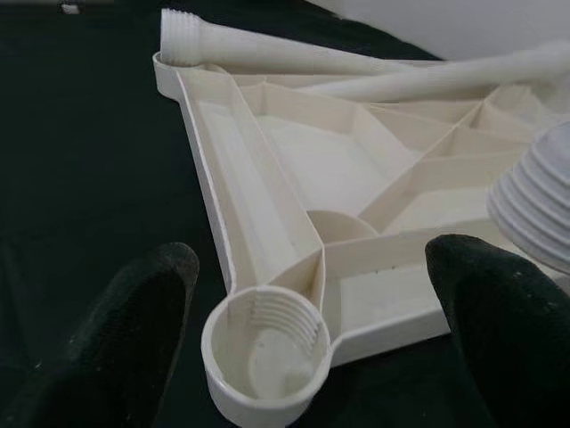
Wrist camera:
Please give distance of pixel <183, 273> from the threaded socket at <265, 346>. Give it in centimetres. A rough figure will do.
=> 9 cm
How far does the threaded socket at <265, 346> lie from the point of view of this shot? Give it in centimetres. A rough figure will do.
=> 17 cm
Measure pixel <405, 373> to pixel <233, 87>, straight line. Give it in centimetres. A rough figure will do.
=> 28 cm
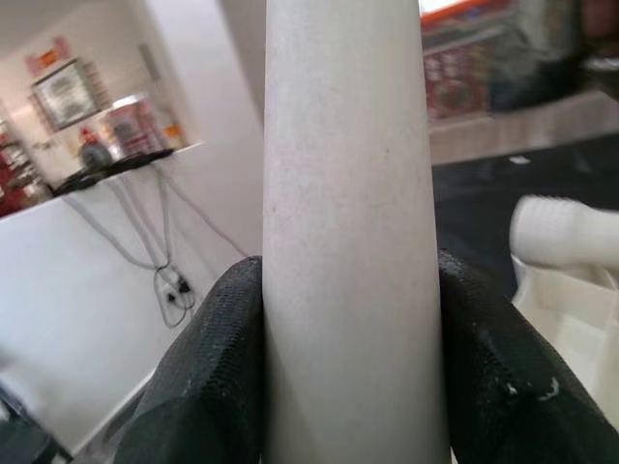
Please give distance of pixel <285, 391> from the leg at <349, 233>. Give it in centimetres. A rough figure will do.
=> 3 cm
How far does the leg at <349, 233> lie from the point of view of this shot? Give it in centimetres. A rough figure will do.
=> 7 cm
Measure pixel <388, 146> to pixel <452, 429>, straight line. Give it in centimetres. A rough figure will do.
=> 5 cm
